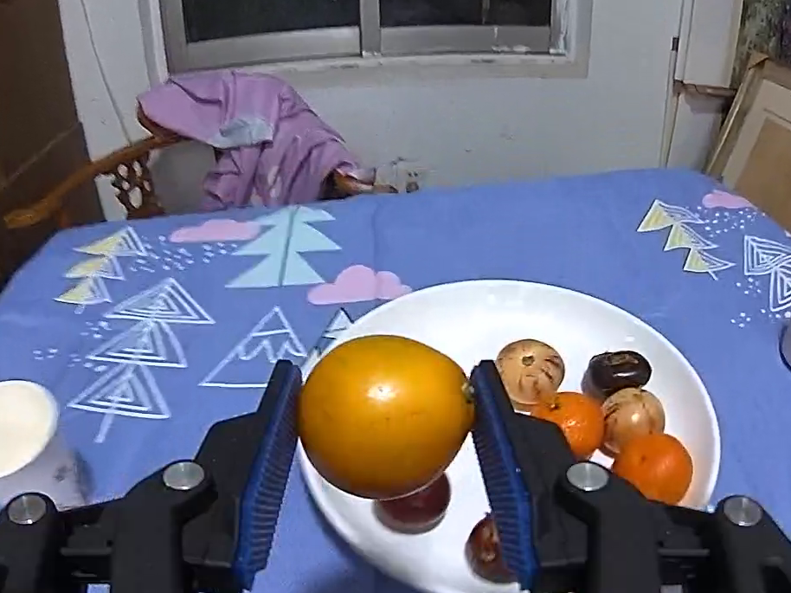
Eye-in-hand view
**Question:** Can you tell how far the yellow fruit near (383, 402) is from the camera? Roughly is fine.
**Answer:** I'd say 101 mm.

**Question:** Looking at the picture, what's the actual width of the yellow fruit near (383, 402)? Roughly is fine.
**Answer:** Looks like 35 mm.

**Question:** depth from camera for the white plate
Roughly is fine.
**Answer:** The camera is 387 mm from the white plate.

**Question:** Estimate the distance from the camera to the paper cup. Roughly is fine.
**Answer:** Roughly 234 mm.

